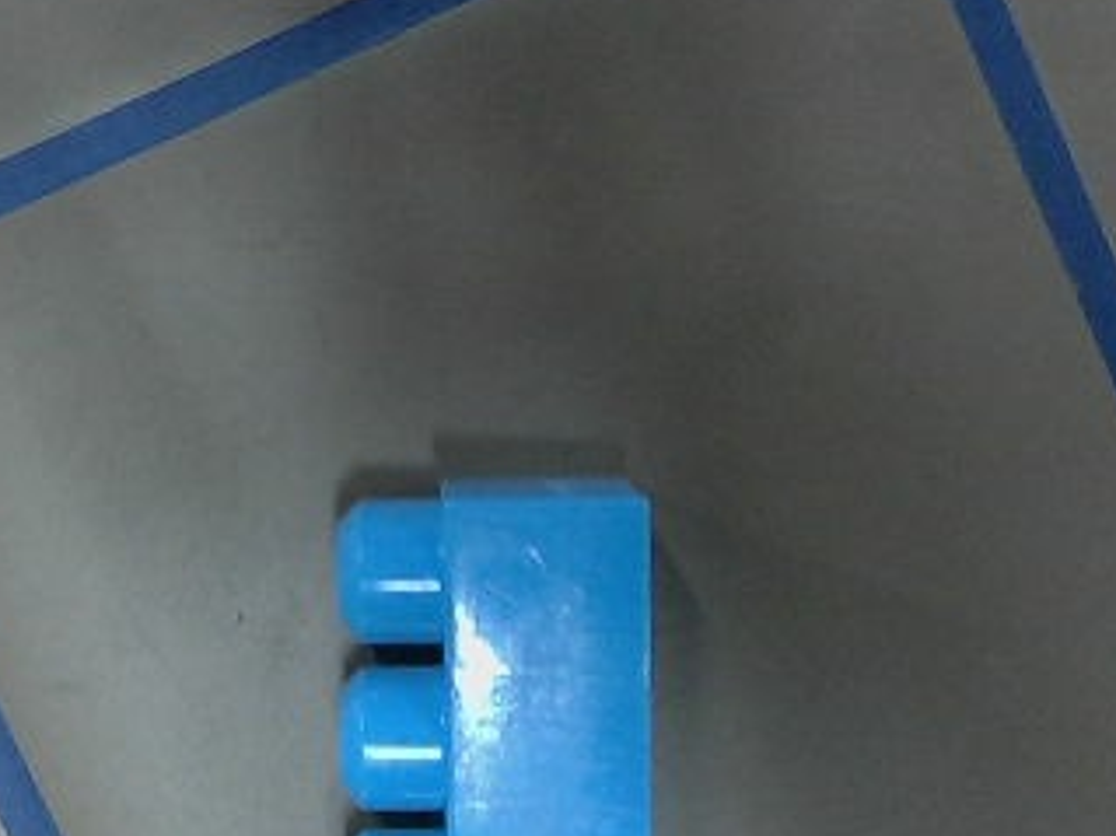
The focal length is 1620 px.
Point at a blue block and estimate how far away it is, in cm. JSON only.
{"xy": [519, 743], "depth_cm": 29.5}
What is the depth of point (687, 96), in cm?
31.8
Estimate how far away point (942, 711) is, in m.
0.328
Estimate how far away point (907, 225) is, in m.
0.321
